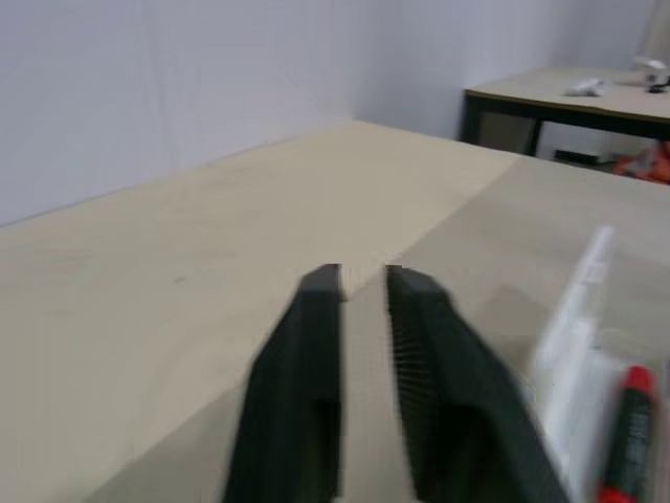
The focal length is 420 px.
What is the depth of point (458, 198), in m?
0.59
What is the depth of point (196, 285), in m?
0.38
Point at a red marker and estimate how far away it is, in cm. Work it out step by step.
Pixel: (629, 447)
Edge pixels: (614, 433), (649, 441)
Size in the image = sqrt((649 - 614)**2 + (441 - 433)**2) = 36 px
Actual size ~ 2.0 cm
Distance from the camera = focal length * actual size / size in the image = 420 * 2.0 / 36 = 23.3 cm
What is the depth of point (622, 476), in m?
0.22
